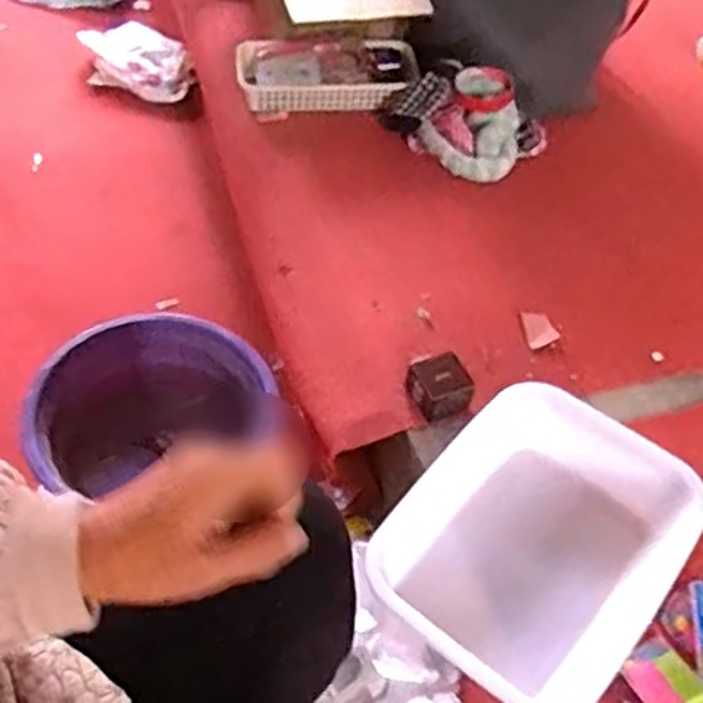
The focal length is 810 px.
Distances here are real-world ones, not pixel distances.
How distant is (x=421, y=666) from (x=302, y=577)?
0.408m

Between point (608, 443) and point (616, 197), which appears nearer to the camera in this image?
point (608, 443)

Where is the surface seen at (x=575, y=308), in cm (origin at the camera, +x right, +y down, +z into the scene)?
(31.4, -6.0, 117.8)

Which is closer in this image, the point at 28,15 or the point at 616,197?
the point at 616,197

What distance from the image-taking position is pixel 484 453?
796mm

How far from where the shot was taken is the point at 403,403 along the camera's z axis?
886 millimetres

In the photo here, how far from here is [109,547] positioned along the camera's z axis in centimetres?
35.9

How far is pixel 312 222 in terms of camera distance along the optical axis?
3.576 feet

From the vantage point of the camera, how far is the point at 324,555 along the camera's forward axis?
0.478 meters

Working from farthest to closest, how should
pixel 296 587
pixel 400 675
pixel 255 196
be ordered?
pixel 255 196, pixel 400 675, pixel 296 587

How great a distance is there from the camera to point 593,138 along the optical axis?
1223 mm

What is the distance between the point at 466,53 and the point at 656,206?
0.352 metres

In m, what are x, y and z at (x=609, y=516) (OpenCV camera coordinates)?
(0.238, 0.154, 0.772)

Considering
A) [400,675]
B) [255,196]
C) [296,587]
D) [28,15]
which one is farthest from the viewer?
[28,15]

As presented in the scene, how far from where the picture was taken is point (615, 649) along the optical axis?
26.11 inches

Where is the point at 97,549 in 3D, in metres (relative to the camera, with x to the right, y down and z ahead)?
(-0.115, 0.089, 0.359)

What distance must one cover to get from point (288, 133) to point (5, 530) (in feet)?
3.157

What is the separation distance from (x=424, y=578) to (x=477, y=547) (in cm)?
5.7

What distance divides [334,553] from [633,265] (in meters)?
0.842

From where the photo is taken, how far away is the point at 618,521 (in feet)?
2.533

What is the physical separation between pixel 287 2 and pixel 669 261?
669 millimetres

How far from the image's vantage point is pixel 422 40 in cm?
122.1

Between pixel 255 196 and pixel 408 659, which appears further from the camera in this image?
pixel 255 196
